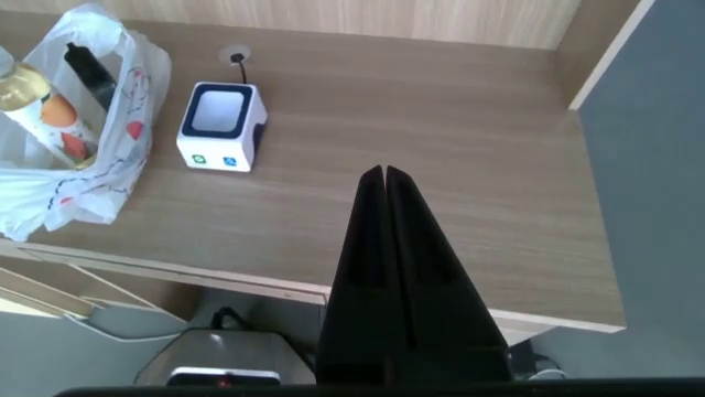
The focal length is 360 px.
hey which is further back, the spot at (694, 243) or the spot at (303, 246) spot at (694, 243)
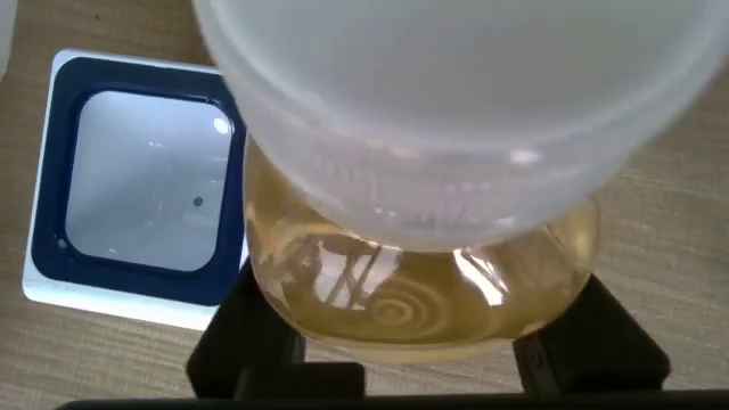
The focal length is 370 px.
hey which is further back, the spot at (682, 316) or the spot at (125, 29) spot at (125, 29)
